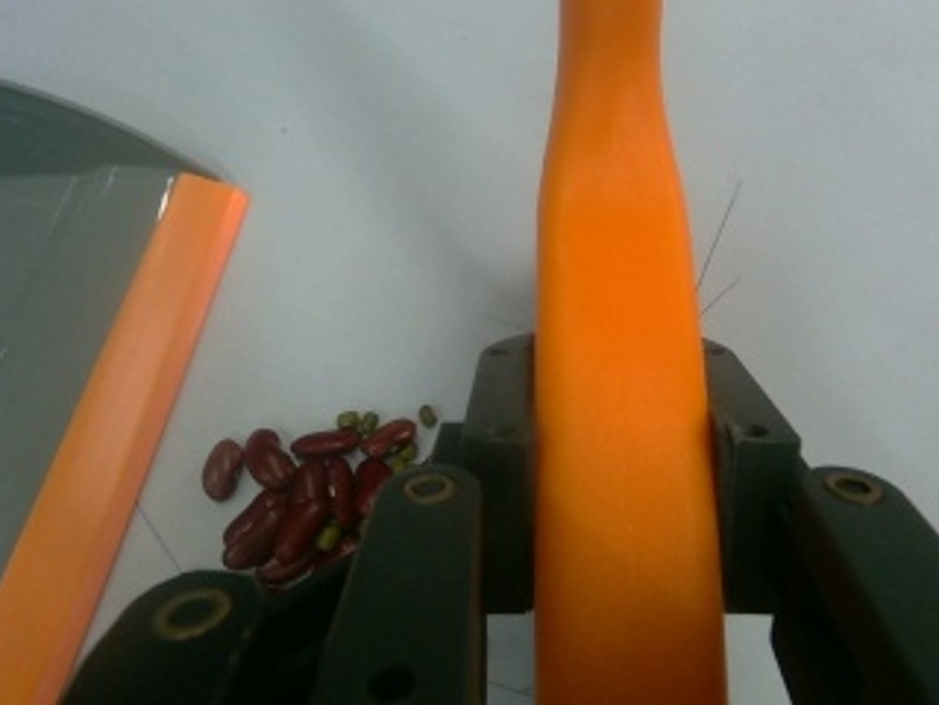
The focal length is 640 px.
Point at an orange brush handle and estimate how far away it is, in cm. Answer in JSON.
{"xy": [629, 588], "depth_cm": 7.4}
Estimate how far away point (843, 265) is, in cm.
17.0
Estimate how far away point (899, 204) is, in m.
0.18
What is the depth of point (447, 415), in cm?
15.1
